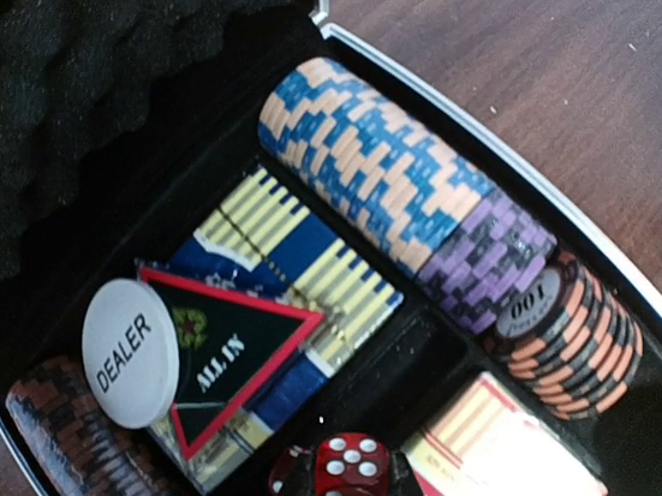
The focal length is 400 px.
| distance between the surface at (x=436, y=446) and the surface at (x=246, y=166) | 10.7 cm |
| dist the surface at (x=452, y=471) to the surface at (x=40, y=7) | 15.9 cm |
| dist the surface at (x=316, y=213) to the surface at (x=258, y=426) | 6.8 cm |
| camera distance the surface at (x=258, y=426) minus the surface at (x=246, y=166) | -2.1 cm |
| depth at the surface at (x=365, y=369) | 12.9 cm |
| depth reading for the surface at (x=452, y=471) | 10.2 cm |
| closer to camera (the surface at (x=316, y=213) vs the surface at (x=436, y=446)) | The surface at (x=436, y=446) |
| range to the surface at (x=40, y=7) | 6.2 cm |
